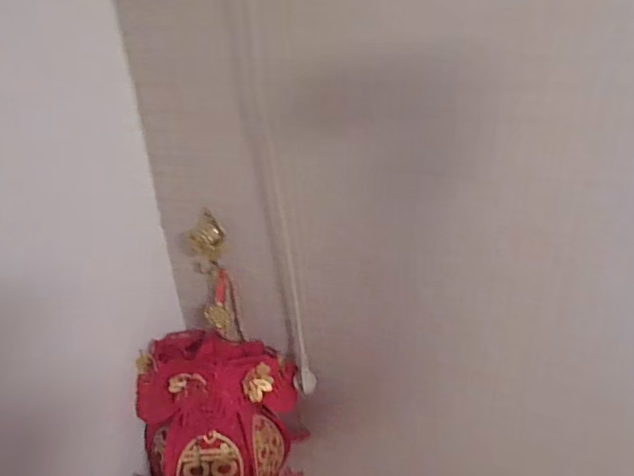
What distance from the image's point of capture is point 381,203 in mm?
692

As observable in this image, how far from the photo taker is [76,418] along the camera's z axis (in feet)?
2.491

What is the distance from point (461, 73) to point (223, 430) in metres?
0.619

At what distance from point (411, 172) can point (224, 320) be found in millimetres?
410

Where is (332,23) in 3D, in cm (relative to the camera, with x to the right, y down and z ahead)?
(2.0, -26.2, 60.7)

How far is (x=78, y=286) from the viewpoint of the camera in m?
0.748

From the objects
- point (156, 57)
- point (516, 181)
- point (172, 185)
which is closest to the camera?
point (516, 181)

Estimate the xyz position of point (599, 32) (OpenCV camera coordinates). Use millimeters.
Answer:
(314, -228, 542)

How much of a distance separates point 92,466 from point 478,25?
0.853 m

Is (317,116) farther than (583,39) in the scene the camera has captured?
Yes

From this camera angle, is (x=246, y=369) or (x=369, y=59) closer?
(x=369, y=59)

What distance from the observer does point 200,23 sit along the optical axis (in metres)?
0.695

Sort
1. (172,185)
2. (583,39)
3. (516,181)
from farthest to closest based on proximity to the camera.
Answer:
(172,185) → (516,181) → (583,39)

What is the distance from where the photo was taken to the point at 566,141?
0.591 metres

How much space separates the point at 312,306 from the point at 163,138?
35.4 cm

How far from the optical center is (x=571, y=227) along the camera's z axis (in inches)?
24.53

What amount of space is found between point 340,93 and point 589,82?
0.296 m

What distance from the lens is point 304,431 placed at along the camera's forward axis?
0.910m

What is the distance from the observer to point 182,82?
740mm

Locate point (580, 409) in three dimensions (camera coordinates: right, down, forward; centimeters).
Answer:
(39.2, 25.5, 70.6)

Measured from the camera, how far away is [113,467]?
813 mm

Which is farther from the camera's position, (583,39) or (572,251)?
(572,251)

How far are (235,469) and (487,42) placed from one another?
2.307ft
